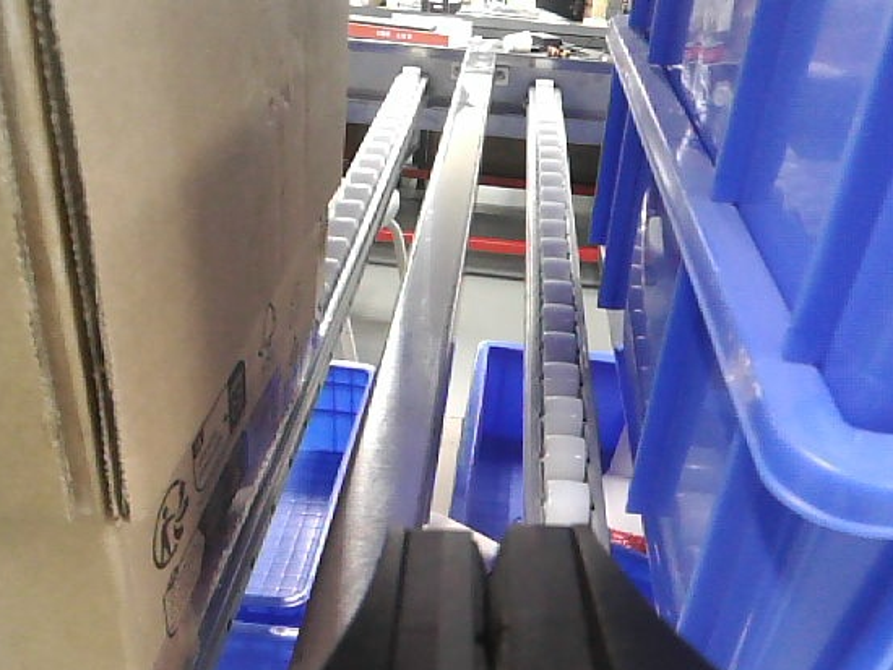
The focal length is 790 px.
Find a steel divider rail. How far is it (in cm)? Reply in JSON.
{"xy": [429, 339], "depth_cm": 45.9}
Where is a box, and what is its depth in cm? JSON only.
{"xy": [140, 323], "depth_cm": 19.6}
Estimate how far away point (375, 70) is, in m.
1.002
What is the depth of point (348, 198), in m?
0.675
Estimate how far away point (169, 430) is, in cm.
23.0
